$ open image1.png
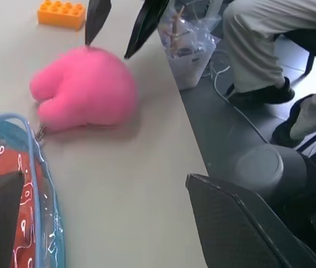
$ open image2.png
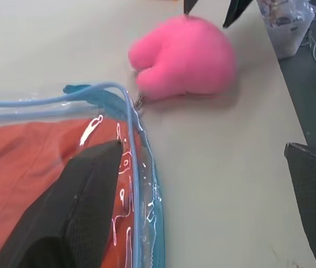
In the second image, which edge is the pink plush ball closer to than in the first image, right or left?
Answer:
Right.
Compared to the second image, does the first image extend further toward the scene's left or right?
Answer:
Right.
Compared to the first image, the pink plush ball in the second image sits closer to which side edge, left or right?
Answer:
Right.
